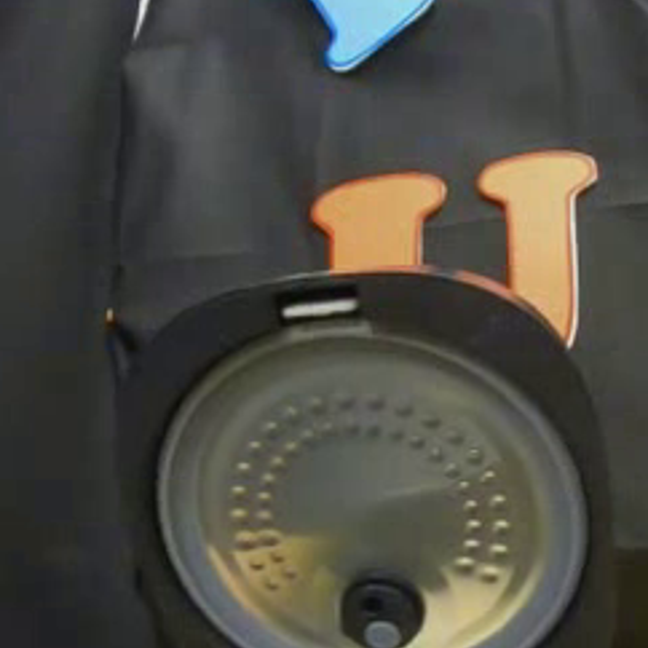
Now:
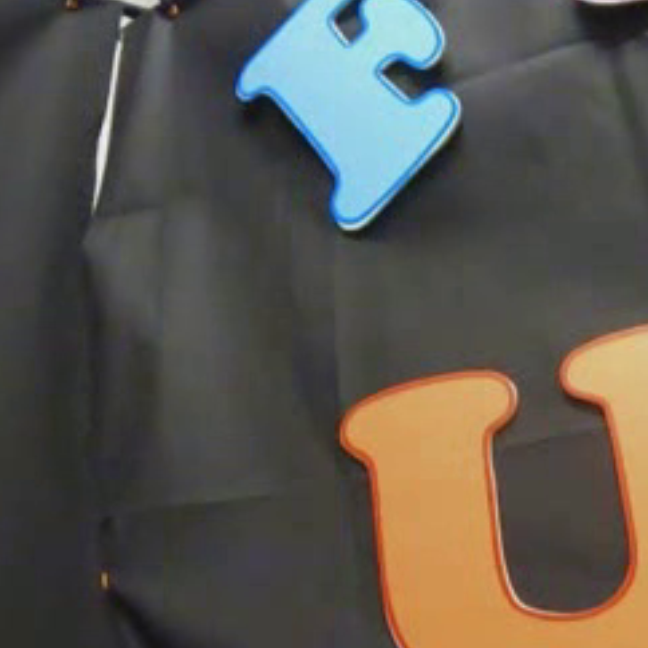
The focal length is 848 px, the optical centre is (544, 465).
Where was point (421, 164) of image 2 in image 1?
[399, 30]
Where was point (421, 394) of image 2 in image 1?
[375, 187]
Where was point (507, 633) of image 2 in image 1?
hidden
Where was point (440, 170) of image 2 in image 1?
[412, 35]
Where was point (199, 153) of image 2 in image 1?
[225, 5]
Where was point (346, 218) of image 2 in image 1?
[336, 63]
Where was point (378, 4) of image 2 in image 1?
out of view
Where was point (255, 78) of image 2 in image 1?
out of view
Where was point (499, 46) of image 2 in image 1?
out of view
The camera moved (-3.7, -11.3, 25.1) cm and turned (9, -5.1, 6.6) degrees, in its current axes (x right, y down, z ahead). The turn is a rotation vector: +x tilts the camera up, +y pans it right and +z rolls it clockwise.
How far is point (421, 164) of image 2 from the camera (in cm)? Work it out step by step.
Match in image 1: (399, 30)
Lens distortion: too large to triangulate
Depth by eye ≈ 68.8 cm
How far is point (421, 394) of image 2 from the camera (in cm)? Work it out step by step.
Match in image 1: (375, 187)
Lens distortion: too large to triangulate
Depth by eye ≈ 65.1 cm
